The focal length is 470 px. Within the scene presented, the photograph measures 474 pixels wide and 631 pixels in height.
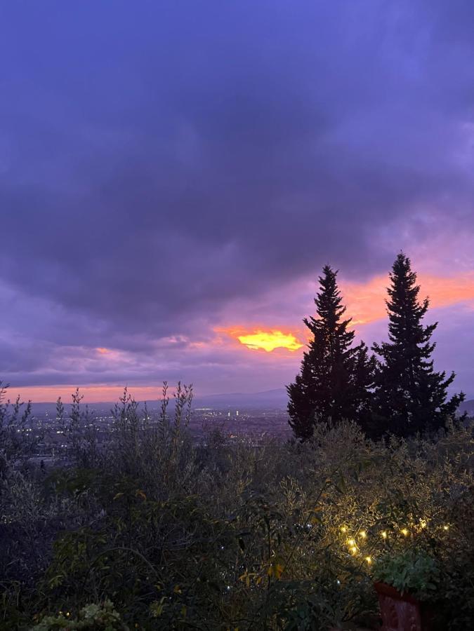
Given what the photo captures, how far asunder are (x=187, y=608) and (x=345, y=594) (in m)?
3.00

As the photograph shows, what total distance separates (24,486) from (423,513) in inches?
158

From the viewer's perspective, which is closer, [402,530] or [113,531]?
[113,531]

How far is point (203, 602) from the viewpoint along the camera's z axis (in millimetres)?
3111

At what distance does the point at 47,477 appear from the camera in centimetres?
422

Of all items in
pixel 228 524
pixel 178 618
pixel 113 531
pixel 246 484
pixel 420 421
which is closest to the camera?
pixel 178 618

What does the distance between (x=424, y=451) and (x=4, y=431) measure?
7816 mm

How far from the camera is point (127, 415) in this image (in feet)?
18.6

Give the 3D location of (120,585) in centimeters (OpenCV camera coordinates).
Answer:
(-69, 160, 275)

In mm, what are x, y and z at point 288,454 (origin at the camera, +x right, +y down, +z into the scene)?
(1503, 4033, 13484)

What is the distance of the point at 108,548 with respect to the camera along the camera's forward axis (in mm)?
2512

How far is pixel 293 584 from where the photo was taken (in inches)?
97.0

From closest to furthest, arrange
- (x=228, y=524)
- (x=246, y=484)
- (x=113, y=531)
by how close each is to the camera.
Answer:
(x=228, y=524)
(x=113, y=531)
(x=246, y=484)

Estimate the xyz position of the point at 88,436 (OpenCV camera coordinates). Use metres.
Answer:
(-1.74, 1.42, 5.47)

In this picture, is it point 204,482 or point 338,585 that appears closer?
point 338,585

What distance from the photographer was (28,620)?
98.2 inches

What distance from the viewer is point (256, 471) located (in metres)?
9.59

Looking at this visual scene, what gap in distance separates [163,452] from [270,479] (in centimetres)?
559

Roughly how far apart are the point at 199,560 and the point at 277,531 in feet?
1.78

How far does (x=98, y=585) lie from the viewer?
265 centimetres

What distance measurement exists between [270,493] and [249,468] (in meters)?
2.35

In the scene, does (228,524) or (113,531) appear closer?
(228,524)

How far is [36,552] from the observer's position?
3986mm
